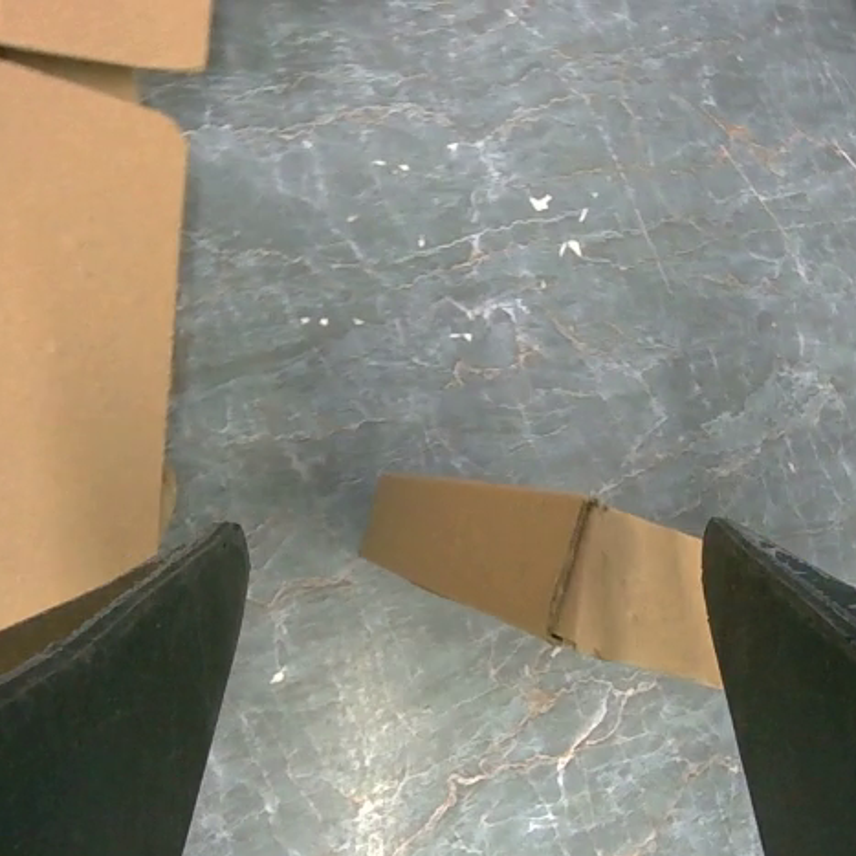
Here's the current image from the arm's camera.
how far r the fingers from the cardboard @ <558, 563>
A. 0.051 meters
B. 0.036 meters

B

